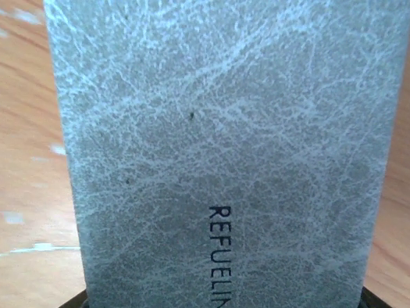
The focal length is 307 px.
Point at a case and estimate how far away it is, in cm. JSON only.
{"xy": [223, 117], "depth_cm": 5.6}
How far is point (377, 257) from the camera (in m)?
0.136
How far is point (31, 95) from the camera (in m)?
0.139
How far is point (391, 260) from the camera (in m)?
0.135
